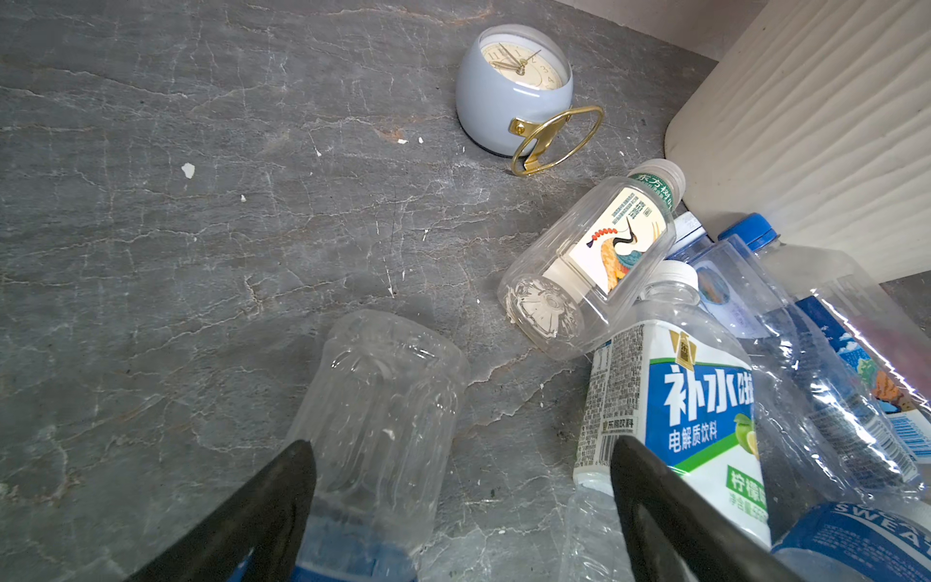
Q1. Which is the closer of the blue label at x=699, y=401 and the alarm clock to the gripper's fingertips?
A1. the blue label

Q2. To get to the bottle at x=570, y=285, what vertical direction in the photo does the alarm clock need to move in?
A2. down

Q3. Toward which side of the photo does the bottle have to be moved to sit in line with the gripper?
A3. left

